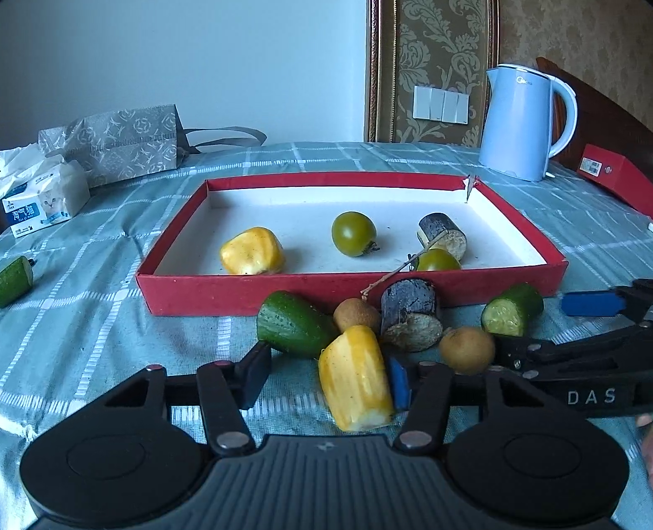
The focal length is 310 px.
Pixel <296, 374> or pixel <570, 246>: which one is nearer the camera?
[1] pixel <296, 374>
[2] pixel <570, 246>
[1]
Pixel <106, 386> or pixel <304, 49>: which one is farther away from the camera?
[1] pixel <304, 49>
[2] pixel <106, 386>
[1]
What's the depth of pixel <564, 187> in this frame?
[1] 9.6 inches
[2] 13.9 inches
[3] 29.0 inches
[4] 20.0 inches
[4]
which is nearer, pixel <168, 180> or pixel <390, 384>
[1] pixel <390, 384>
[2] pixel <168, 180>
[1]
